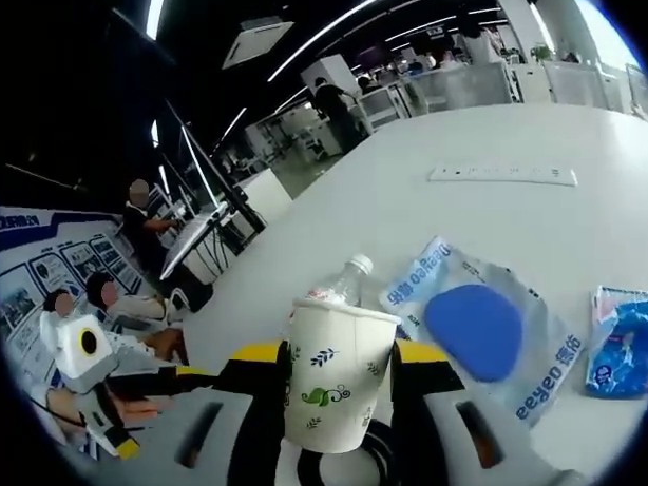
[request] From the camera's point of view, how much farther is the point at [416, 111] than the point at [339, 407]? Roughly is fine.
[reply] Approx. 3077 millimeters
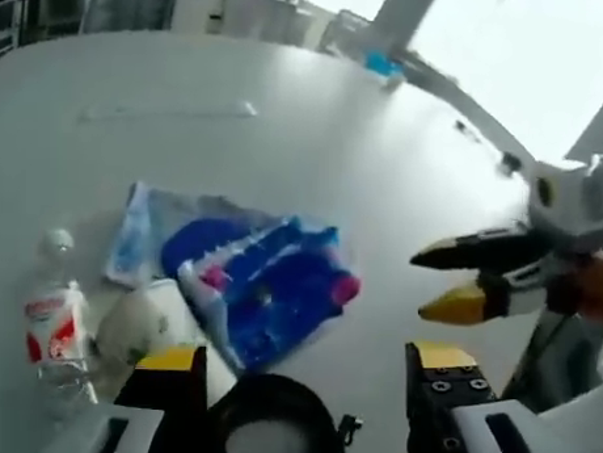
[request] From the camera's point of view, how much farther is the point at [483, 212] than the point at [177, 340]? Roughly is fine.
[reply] Approx. 447 millimeters
